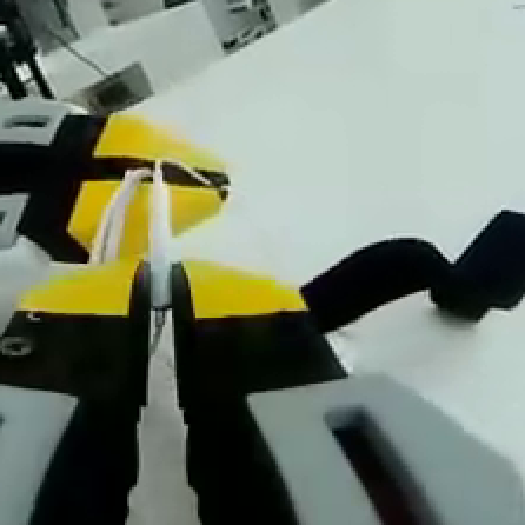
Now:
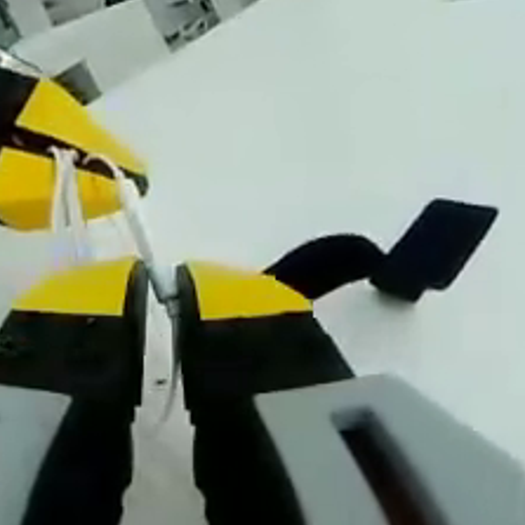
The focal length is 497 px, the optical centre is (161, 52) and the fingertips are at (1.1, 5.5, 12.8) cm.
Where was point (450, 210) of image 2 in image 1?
[519, 223]
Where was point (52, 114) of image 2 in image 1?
[126, 137]
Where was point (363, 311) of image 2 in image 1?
[423, 328]
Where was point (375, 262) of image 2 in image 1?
[439, 272]
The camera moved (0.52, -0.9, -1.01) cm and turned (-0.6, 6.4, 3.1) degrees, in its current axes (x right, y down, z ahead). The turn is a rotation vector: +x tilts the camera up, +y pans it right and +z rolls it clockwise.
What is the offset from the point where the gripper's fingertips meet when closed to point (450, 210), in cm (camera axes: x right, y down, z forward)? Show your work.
Match in image 1: (519, 223)
Lens distortion: too large to triangulate
Depth by eye ≈ 17.7 cm
Right of the camera ≈ 12.2 cm
Down from the camera ≈ 6.7 cm
Offset = (right, down, depth) − fingertips = (12.2, 6.7, 17.7) − (1.1, 5.5, 12.8) = (11.1, 1.2, 4.9) cm
Would the fingertips close on that exact spot? no
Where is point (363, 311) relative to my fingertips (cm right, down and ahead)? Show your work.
Match in image 1: (423, 328)
Lens distortion: too large to triangulate
Depth by eye ≈ 15.7 cm
Right of the camera ≈ 7.6 cm
Down from the camera ≈ 9.7 cm
Offset = (right, down, depth) − fingertips = (7.6, 9.7, 15.7) − (1.1, 5.5, 12.8) = (6.5, 4.2, 2.9) cm
Would the fingertips close on that exact spot? no
